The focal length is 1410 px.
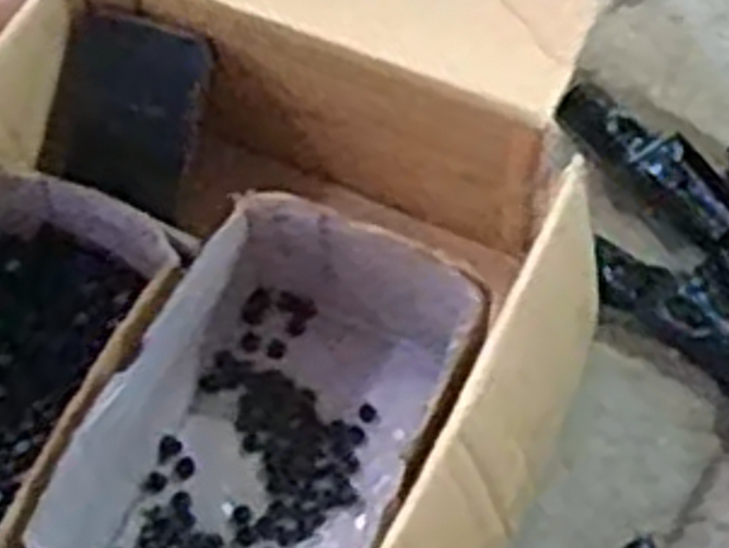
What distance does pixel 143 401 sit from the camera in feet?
2.33

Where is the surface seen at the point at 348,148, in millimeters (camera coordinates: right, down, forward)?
(-8, -69, 779)

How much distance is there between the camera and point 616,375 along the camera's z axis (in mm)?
767

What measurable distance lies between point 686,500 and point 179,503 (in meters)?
0.27

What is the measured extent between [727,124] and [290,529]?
349 mm

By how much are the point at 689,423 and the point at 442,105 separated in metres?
0.22

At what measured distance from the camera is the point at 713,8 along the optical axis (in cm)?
87.3

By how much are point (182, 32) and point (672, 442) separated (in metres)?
0.34

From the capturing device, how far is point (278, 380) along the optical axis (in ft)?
2.51

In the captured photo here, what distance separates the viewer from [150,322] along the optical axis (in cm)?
68.5

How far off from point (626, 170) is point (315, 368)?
8.19 inches

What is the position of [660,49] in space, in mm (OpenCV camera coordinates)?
(182, -138, 854)

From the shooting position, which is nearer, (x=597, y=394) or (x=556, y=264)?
(x=556, y=264)

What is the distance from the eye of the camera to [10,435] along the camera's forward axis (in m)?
0.74

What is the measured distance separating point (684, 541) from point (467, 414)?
18.3cm

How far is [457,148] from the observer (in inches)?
28.47

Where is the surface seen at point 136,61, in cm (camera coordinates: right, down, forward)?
(-12.9, -12.1, 81.0)

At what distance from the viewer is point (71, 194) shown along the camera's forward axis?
738 millimetres

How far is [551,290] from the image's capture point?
677 millimetres
